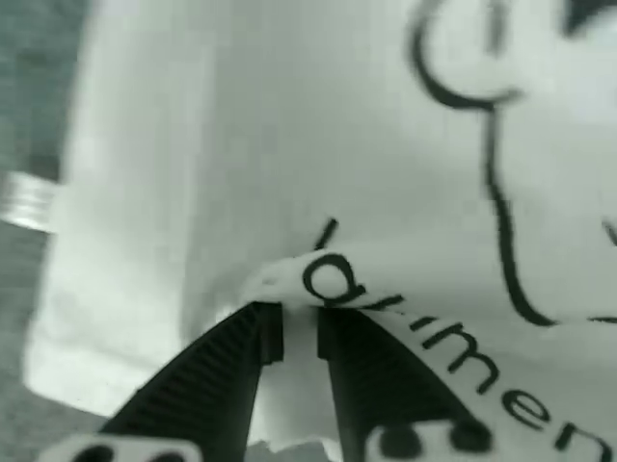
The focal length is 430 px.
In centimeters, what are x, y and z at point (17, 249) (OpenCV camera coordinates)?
(-9.1, 0.6, 13.8)

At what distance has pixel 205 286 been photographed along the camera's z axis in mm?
144

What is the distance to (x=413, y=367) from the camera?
0.367 ft

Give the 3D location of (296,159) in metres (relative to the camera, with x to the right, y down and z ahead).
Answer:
(-0.003, -0.022, 0.132)

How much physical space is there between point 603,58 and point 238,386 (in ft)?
0.394

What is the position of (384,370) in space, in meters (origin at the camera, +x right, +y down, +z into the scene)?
(0.020, 0.036, 0.112)

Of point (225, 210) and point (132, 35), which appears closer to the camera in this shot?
point (132, 35)

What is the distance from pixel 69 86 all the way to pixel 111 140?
0.060 feet

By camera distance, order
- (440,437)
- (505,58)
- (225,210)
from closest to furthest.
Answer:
(440,437), (505,58), (225,210)

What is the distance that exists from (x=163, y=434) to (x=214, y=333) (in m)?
0.036

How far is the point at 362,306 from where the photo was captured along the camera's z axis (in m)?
0.140

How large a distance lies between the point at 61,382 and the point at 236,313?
68 mm

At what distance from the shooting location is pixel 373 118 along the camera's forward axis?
0.127m

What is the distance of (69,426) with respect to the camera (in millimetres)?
153

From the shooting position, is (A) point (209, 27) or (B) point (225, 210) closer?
(A) point (209, 27)

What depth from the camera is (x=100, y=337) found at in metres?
0.142

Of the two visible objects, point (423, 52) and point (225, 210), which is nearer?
point (423, 52)

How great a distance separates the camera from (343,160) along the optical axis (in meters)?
0.131

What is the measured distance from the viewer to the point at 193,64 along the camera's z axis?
4.61 inches

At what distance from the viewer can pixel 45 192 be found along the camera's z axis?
0.132m

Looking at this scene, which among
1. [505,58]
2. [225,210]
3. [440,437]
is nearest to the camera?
[440,437]

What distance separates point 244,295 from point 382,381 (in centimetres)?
5.6

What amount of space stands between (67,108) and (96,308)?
0.202 ft
